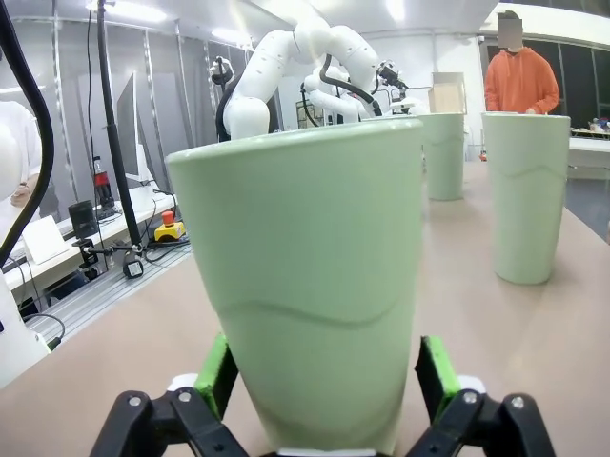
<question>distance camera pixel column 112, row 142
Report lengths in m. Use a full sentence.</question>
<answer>Seen from the camera, pixel column 112, row 142 lies at a depth of 0.654 m.</answer>
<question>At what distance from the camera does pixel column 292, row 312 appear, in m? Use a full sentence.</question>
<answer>From the lens, pixel column 292, row 312 is about 0.081 m away.</answer>
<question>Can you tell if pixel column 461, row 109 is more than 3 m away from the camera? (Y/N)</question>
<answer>N</answer>
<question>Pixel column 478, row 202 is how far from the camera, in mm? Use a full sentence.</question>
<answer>Pixel column 478, row 202 sits 586 mm from the camera.</answer>
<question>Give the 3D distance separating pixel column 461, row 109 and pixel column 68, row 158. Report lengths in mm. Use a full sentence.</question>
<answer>From pixel column 461, row 109 to pixel column 68, row 158 it is 3360 mm.</answer>
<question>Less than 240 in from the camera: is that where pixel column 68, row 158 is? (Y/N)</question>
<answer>Y</answer>
